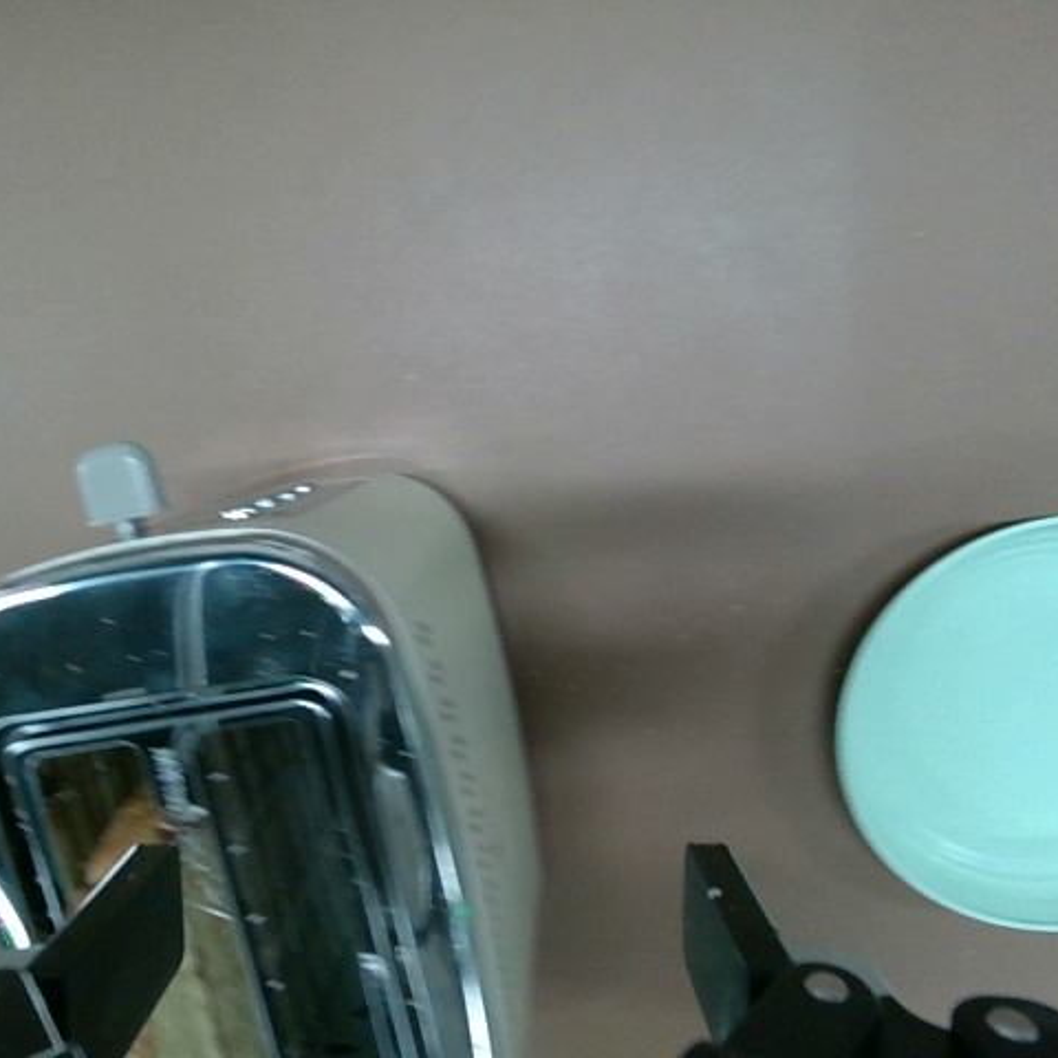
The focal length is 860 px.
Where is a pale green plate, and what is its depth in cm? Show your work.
Location: (1015, 717)
Endpoints: (1011, 527), (1011, 924)
Apparent size = 924 − 527 = 397 px
Actual size ≈ 19.1 cm
Depth = focal length × actual size ÷ apparent size = 860 × 19.1 ÷ 397 = 41.4 cm
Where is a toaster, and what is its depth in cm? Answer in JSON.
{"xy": [258, 684], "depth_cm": 24.1}
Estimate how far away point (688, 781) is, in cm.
42.5
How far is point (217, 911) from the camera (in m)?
0.26
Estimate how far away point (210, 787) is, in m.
0.26
